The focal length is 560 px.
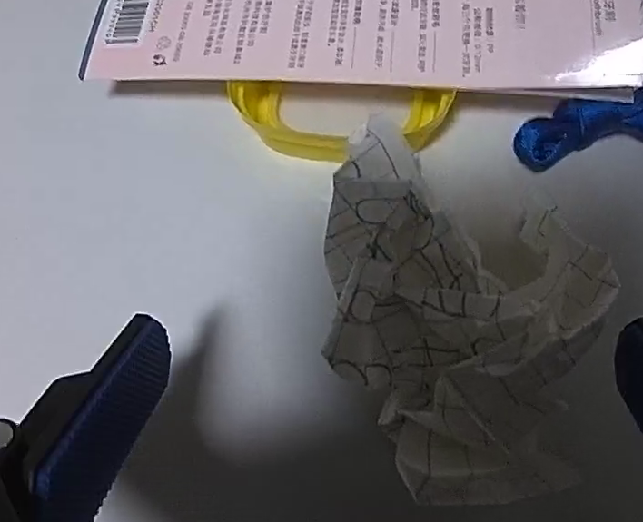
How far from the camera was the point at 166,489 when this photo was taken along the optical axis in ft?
0.418

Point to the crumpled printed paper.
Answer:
(457, 327)

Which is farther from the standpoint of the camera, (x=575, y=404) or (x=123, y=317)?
(x=123, y=317)

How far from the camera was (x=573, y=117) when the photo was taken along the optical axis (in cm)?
15.4

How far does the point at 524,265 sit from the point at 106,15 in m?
0.162

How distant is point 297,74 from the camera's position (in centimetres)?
15.9

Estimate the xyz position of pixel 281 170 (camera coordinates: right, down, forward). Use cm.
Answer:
(-1.3, -2.8, 16.9)

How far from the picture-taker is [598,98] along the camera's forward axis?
0.482ft

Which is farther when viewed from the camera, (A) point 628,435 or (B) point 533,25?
(B) point 533,25

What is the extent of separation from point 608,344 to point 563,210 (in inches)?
1.71

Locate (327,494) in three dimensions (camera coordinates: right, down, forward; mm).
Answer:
(0, 56, 125)

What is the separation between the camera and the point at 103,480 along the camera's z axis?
0.088 m

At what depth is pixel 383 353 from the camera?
100mm

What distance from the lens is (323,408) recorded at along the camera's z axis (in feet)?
0.443

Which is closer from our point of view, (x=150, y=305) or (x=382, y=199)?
(x=382, y=199)

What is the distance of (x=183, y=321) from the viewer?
0.148 meters

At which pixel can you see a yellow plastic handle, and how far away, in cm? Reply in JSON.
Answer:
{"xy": [302, 129], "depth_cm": 17.5}

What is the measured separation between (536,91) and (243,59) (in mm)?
90
